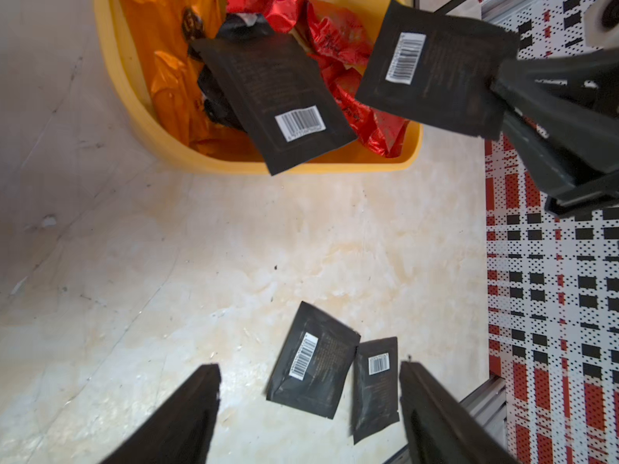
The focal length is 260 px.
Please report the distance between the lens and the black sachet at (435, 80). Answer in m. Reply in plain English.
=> The estimated depth of the black sachet at (435, 80) from the camera is 0.168 m.
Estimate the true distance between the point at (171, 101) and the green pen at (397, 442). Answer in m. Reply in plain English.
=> The camera can't see the green pen from here.
